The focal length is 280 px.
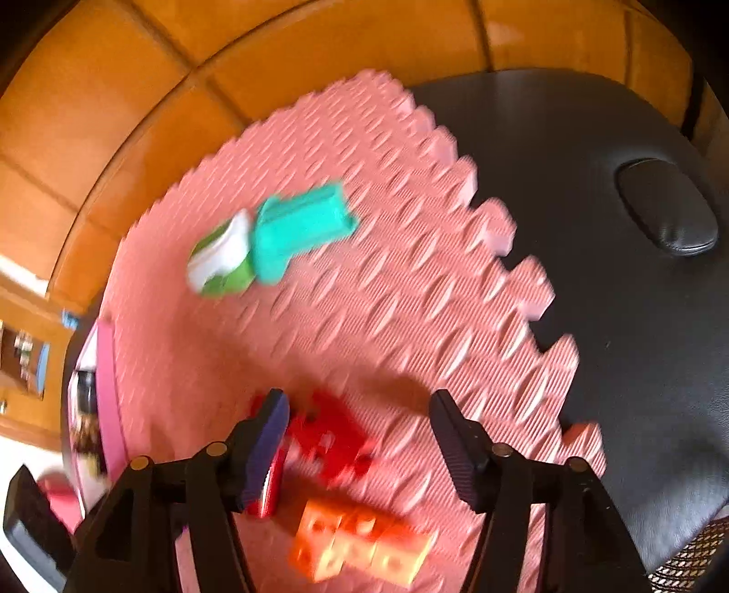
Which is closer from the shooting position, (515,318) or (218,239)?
(515,318)

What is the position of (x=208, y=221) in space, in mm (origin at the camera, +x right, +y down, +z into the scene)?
(-162, -105, 260)

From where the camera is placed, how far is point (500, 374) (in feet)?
0.38

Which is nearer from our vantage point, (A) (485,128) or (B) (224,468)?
(B) (224,468)

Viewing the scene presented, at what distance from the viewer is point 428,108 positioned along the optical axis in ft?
0.68

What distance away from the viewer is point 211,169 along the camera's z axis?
0.32 metres

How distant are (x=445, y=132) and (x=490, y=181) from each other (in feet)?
0.23

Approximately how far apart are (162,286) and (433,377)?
294mm

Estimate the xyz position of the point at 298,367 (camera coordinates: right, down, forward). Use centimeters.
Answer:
(-3.5, 2.8, 15.9)

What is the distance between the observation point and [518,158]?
0.506 ft

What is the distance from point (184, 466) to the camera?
0.218 ft

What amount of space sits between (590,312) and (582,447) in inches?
2.66

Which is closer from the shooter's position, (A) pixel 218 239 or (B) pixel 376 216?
(A) pixel 218 239

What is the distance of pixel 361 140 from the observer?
0.695 ft

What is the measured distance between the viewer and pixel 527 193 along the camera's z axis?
0.466ft

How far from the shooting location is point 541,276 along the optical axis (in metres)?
0.12

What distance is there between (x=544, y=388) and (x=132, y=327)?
399 millimetres

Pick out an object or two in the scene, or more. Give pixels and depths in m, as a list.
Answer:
- red block (331, 440): 0.120 m
